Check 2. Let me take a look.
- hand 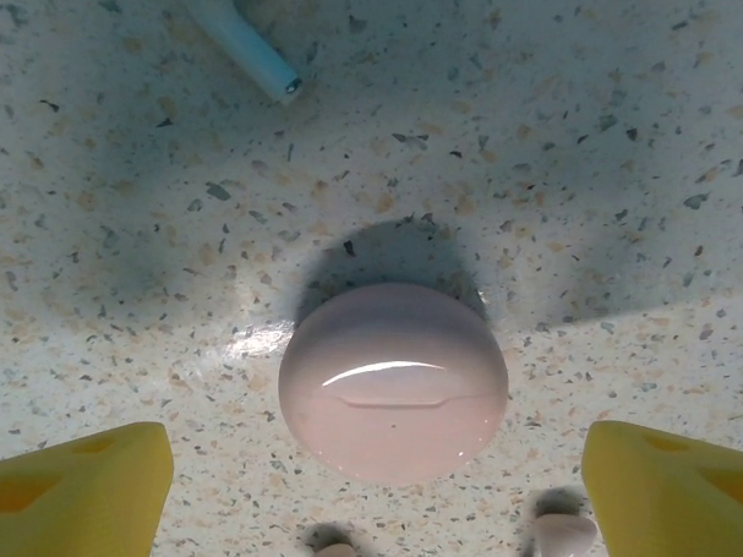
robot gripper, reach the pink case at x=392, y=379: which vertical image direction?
Up
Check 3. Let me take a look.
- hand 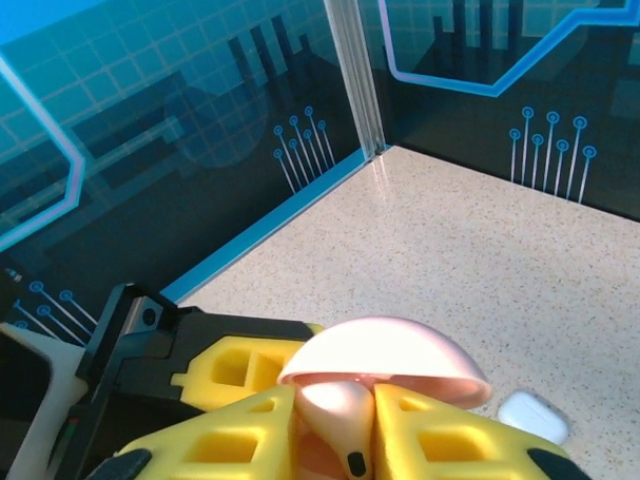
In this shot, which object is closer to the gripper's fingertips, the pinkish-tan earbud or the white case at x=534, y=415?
The pinkish-tan earbud
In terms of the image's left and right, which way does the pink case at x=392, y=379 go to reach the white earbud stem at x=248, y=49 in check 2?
Left
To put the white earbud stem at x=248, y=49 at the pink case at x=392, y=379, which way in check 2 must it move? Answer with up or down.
Down
